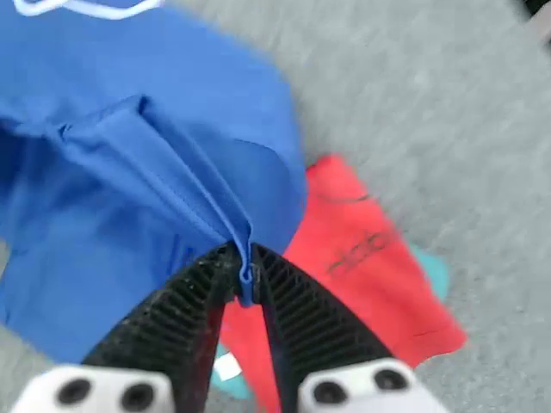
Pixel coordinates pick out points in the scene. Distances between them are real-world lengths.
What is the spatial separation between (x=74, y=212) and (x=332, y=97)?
0.19 meters

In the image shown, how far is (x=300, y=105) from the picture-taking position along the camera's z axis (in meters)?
0.28

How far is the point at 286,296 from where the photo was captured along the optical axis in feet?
0.35

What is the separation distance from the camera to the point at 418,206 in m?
0.32

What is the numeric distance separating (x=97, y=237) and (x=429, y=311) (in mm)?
222

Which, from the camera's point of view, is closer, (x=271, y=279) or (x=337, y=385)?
(x=337, y=385)

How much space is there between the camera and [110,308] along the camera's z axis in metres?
0.24

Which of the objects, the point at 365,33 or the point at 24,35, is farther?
the point at 365,33

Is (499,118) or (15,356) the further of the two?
(499,118)

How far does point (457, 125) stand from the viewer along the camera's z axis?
316 millimetres

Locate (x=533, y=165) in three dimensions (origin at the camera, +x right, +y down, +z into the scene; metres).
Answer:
(0.230, -0.032, 0.344)

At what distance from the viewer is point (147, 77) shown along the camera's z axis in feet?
0.77

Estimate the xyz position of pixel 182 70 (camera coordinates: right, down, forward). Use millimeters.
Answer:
(-53, -80, 237)

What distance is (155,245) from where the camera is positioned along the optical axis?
0.794ft

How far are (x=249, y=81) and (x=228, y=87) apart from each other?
1.4 cm

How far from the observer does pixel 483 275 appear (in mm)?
348

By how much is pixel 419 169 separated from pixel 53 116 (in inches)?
10.22
